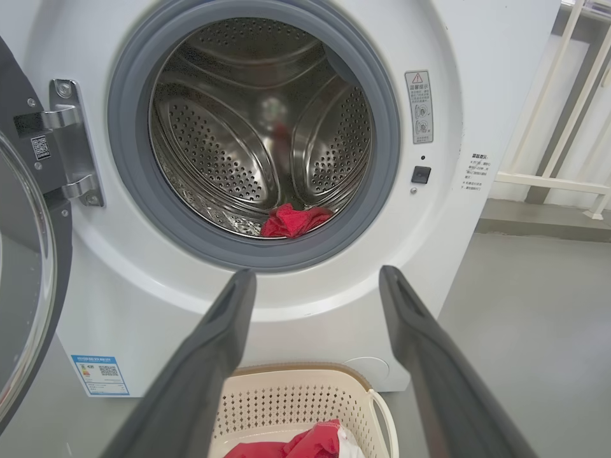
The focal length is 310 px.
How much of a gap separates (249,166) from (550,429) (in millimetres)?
830

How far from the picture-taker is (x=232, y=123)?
68.0cm

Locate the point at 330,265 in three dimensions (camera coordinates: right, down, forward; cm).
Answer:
(3.6, 5.3, 44.7)

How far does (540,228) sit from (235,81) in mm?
1368

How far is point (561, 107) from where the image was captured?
3.931 feet

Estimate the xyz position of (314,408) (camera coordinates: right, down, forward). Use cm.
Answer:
(1.6, 30.7, 53.3)

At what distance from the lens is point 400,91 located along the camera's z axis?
0.329m

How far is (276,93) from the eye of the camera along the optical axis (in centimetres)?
64.8

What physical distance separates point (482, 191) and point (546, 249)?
107.9 cm

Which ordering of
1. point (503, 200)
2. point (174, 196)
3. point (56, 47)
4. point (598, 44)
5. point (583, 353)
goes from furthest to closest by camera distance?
point (503, 200), point (598, 44), point (583, 353), point (174, 196), point (56, 47)

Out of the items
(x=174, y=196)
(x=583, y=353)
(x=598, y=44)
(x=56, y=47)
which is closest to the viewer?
(x=56, y=47)

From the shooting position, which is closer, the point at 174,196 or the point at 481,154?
the point at 481,154

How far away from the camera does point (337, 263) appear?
0.446m

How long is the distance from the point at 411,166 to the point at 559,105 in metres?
1.326

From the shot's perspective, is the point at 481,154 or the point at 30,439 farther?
the point at 30,439

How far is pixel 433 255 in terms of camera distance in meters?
0.423

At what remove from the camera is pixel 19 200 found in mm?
215

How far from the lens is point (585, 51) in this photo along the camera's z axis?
3.560 ft

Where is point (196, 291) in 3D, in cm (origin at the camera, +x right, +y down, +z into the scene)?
(-15.3, 8.9, 45.3)

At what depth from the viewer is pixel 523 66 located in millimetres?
304

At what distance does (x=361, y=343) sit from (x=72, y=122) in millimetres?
480

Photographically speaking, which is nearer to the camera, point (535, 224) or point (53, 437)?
point (53, 437)

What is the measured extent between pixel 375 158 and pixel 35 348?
0.359m
